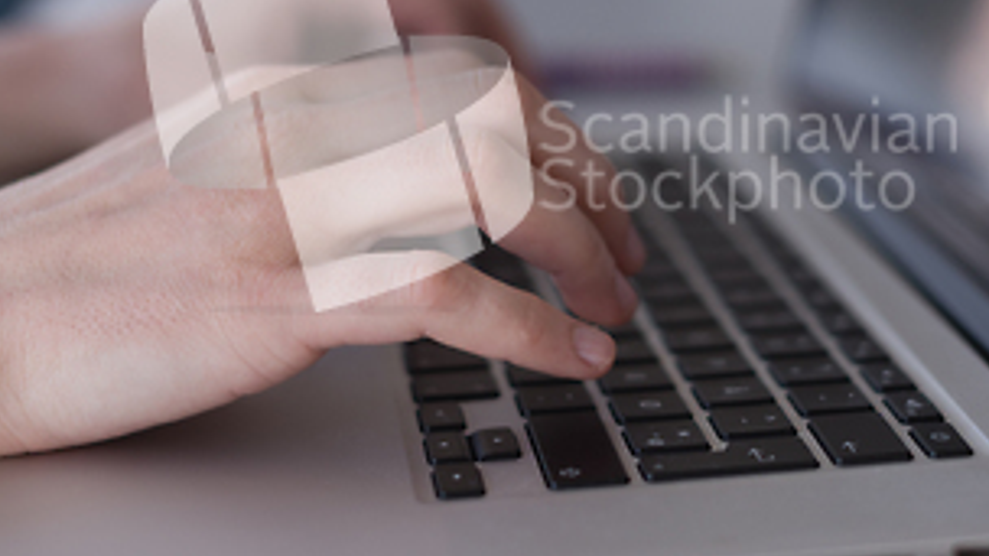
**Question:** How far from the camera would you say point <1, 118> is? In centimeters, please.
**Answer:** 59.2

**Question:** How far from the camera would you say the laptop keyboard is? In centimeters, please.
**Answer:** 39.5

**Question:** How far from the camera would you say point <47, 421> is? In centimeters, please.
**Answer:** 35.9

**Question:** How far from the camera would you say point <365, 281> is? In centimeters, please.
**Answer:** 36.1

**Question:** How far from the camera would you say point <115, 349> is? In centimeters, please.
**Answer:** 36.0

